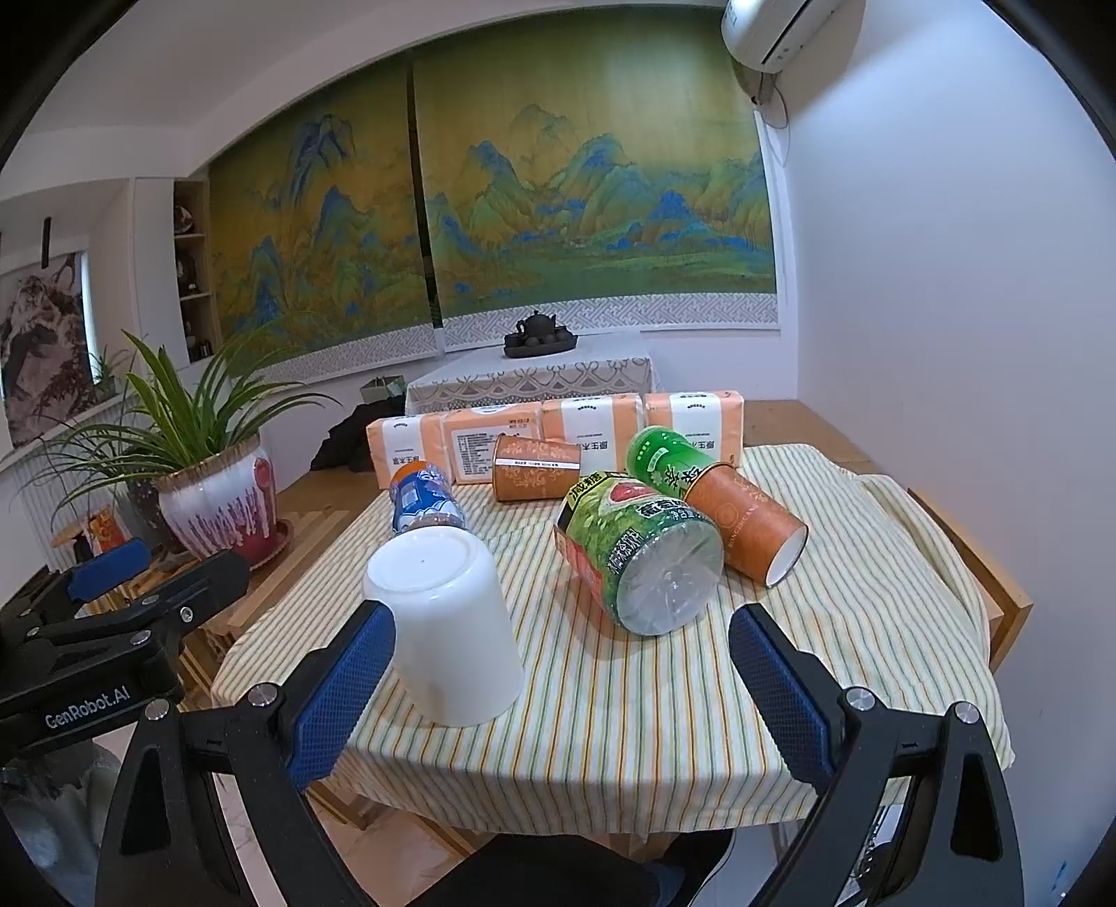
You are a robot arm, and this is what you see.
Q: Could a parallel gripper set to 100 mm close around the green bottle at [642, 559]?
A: yes
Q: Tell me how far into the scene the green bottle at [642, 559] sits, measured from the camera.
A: 228 mm.
